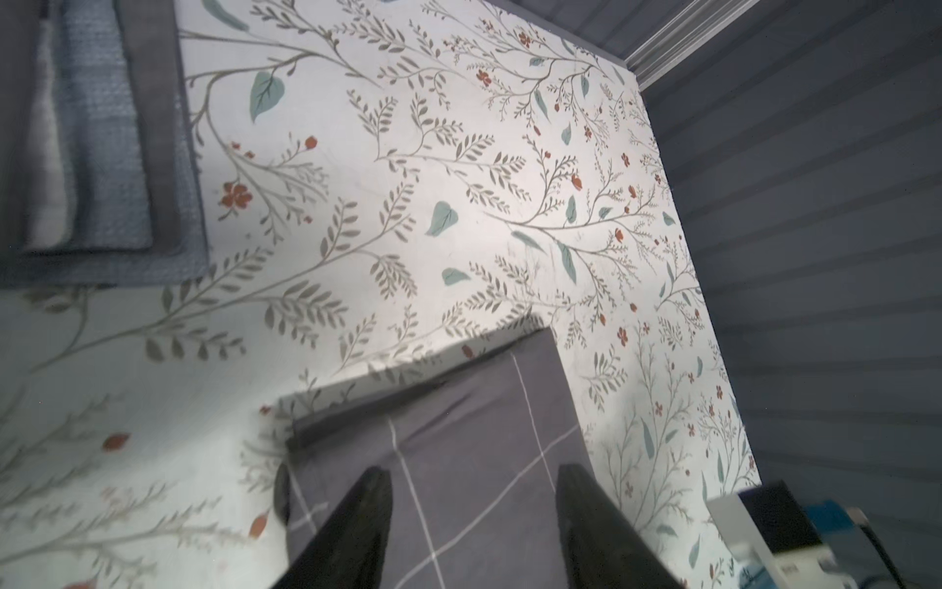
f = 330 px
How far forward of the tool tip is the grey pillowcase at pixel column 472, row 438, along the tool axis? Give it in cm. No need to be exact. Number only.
7
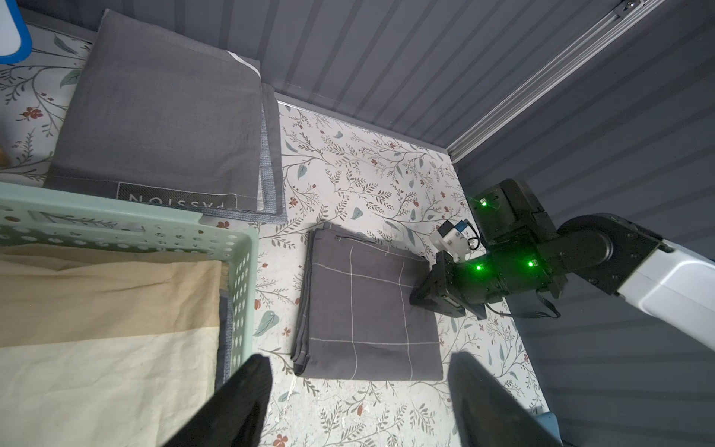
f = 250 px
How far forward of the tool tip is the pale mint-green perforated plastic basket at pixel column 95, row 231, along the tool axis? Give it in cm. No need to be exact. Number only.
13
